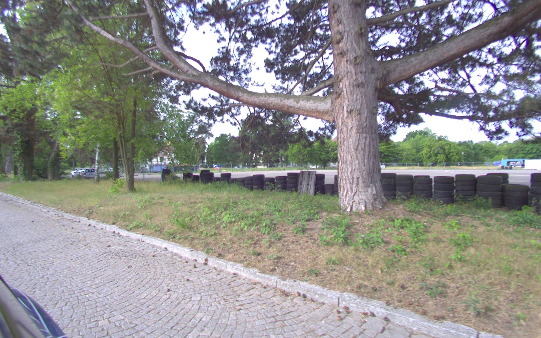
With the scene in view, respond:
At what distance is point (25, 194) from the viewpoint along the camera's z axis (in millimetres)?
15991

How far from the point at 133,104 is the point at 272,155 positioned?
7.12m

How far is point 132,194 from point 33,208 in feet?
12.3

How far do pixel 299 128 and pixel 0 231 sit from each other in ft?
33.3

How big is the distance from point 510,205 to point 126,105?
14969 millimetres

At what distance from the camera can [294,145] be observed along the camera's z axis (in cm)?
1396

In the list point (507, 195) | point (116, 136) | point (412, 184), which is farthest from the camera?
point (116, 136)

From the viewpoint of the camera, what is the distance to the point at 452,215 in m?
5.79

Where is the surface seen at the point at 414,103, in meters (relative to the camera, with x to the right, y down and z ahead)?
(3.93, -1.75, 8.01)

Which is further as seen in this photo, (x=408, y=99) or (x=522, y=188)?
(x=522, y=188)

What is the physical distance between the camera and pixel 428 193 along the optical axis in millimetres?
10442

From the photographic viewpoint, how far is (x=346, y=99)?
596 cm

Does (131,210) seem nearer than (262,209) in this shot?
No

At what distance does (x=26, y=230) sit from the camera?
23.8ft

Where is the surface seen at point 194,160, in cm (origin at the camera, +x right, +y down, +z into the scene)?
(-475, -49, 1833)

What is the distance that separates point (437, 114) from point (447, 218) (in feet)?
13.8

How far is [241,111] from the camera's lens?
39.6 ft

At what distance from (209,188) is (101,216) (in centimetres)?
712

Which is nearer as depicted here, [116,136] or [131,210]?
[131,210]

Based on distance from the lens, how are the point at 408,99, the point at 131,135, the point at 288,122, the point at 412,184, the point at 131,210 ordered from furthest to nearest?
the point at 131,135, the point at 288,122, the point at 412,184, the point at 131,210, the point at 408,99

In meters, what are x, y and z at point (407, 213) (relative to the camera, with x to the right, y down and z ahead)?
(2.53, 0.81, 5.44)

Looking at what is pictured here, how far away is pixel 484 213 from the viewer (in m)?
6.76

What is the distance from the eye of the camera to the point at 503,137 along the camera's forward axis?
8.87m
